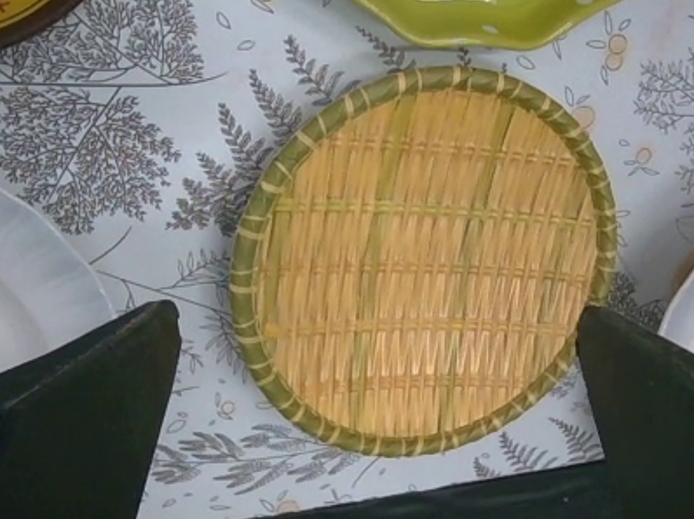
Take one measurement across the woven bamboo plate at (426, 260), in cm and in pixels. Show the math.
Actual size ≈ 17.4 cm
Opposite edges: (328, 441), (514, 78)
Size in pixels = √((514 - 328)² + (441 - 78)²) = 408 px
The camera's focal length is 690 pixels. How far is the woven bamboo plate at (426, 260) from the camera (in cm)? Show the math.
Depth = focal length · actual size / size in pixels = 690 · 17.4 / 408 = 29.4 cm
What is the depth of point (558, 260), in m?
0.32
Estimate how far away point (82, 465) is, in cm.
10.4
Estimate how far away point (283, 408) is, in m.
0.29
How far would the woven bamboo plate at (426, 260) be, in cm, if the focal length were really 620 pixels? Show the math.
Depth = focal length · actual size / size in pixels = 620 · 17.4 / 408 = 26.4 cm
